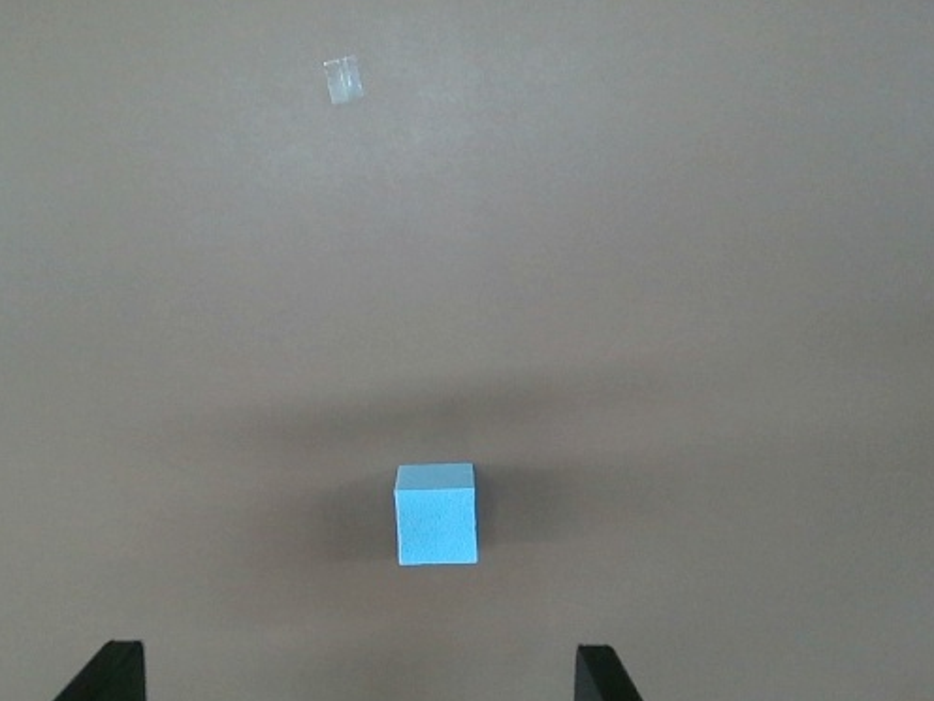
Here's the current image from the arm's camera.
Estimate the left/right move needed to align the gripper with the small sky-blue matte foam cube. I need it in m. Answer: 0.028 right
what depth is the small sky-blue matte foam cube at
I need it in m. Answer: 0.530
